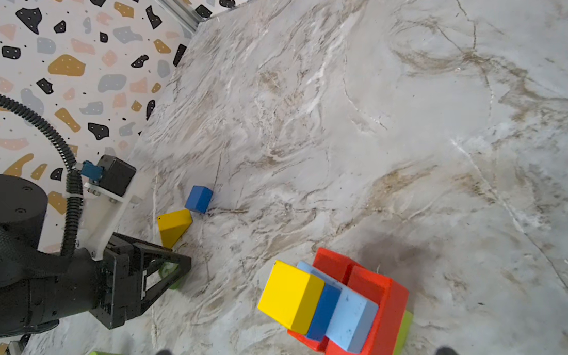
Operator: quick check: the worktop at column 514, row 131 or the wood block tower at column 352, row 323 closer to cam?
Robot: wood block tower
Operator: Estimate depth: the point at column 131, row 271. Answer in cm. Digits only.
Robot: 36.0
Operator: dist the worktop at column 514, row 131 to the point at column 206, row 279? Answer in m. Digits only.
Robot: 0.329
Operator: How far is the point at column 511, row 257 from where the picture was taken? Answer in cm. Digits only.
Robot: 21.0
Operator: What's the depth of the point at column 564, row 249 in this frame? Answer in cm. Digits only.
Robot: 19.4
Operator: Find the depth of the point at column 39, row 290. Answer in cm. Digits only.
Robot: 31.1
